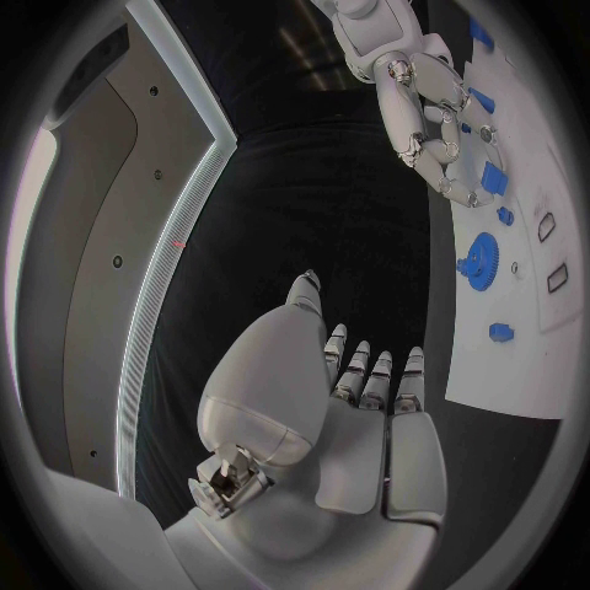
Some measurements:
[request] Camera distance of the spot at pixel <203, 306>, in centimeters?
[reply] roughly 90.3 centimeters
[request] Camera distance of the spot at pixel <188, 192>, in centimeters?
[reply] roughly 112.7 centimeters
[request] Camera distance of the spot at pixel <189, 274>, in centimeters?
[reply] roughly 103.5 centimeters
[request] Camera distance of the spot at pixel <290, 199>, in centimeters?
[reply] roughly 89.3 centimeters
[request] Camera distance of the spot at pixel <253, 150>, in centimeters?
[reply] roughly 122.0 centimeters
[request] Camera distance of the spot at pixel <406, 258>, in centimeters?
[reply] roughly 60.3 centimeters
